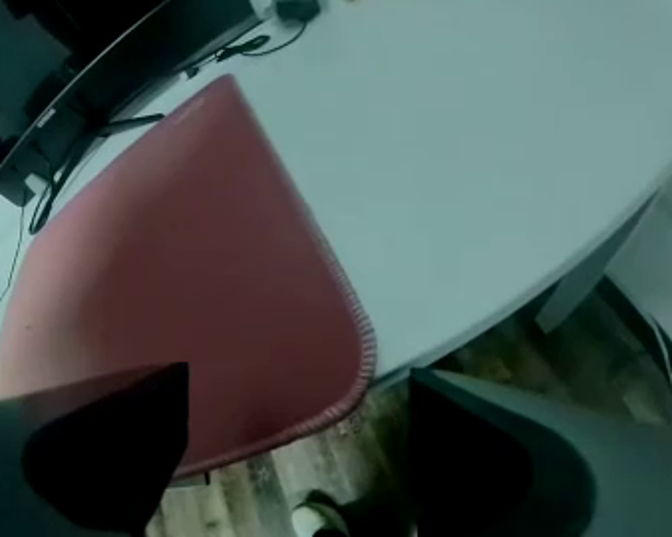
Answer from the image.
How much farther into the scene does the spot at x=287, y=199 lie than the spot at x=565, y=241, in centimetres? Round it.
Approximately 6 cm.
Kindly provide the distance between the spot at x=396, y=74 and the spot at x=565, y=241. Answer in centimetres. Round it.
Best guess: 16 cm.
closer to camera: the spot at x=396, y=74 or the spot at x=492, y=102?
the spot at x=492, y=102
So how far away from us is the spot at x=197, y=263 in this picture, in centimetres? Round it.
The depth is 17 cm.
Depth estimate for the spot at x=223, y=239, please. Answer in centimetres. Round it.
Looks like 17 cm.
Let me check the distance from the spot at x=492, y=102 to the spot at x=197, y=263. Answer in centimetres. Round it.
Just about 20 cm.
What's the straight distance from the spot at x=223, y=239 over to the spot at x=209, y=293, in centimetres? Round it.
It's about 3 cm.
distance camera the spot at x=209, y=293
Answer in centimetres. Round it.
Around 15 cm.
